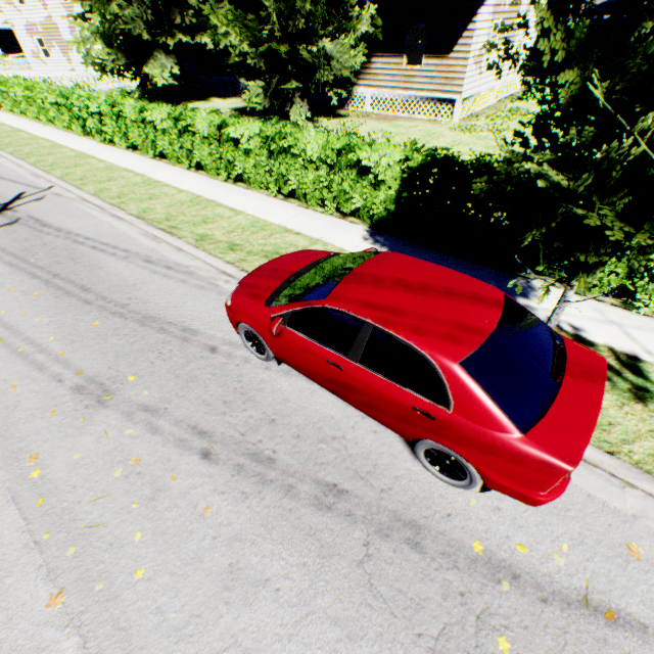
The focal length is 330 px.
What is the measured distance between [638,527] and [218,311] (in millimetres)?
6283

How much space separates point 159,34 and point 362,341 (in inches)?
980

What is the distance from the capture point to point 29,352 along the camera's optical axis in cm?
540

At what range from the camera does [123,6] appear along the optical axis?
1783cm

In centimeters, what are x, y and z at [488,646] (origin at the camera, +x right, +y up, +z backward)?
(135, -266, -272)

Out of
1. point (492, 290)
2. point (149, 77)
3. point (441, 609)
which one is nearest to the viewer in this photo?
point (441, 609)

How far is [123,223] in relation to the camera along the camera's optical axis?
8.88 metres

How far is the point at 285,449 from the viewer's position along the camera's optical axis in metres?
4.04

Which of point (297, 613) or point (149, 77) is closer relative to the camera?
point (297, 613)

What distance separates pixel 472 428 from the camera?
2988 millimetres

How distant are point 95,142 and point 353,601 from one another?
19.4m

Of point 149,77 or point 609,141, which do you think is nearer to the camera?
point 609,141

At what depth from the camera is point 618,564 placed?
3104 millimetres

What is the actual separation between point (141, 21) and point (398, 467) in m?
25.5

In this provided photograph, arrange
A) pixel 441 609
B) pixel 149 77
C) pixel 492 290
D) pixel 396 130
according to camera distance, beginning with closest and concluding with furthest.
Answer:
1. pixel 441 609
2. pixel 492 290
3. pixel 396 130
4. pixel 149 77

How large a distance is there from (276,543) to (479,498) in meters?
2.22

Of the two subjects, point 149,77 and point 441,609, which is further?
point 149,77

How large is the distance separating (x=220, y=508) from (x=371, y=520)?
164cm

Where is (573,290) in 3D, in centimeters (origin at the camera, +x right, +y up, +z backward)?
(282, 41, -374)

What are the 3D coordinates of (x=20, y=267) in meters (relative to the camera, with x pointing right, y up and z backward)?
(-6.88, 1.34, -7.36)

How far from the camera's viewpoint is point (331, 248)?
24.0ft

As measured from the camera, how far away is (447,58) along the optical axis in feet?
47.6

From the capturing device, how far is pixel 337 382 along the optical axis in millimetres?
3908
